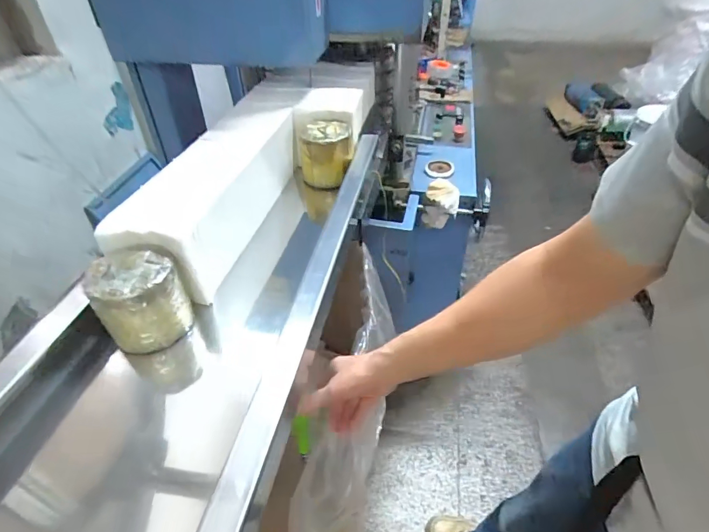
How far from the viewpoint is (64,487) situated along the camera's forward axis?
1567 mm

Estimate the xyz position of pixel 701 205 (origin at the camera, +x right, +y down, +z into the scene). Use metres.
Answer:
(0.216, -0.038, 0.260)

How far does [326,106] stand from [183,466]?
5.470ft

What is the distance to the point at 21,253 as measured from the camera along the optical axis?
1246 mm

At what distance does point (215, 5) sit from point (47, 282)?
979 mm

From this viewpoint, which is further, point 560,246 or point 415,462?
point 415,462

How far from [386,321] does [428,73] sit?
4.210 ft

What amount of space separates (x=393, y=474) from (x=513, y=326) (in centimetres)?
105.9

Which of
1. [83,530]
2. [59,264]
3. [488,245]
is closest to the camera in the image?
[59,264]

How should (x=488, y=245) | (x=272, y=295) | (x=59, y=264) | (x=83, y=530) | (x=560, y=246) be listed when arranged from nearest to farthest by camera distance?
(x=560, y=246), (x=272, y=295), (x=59, y=264), (x=83, y=530), (x=488, y=245)

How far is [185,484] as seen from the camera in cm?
181.6

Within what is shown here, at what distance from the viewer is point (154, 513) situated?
5.813ft

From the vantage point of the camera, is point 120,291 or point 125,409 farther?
point 125,409

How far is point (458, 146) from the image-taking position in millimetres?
1301

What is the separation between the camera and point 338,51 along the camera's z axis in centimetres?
93.7

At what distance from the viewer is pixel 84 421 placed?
159.5 cm

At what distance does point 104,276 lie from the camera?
462mm

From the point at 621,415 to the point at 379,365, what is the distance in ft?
0.969

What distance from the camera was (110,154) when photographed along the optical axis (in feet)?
4.886

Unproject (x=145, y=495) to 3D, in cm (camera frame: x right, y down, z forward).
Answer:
(-87.4, 96.0, 174.9)

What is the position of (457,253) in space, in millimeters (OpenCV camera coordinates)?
(288, -36, 1174)

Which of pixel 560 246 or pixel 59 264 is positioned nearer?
pixel 560 246

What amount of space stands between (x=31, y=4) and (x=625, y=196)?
159.3 cm
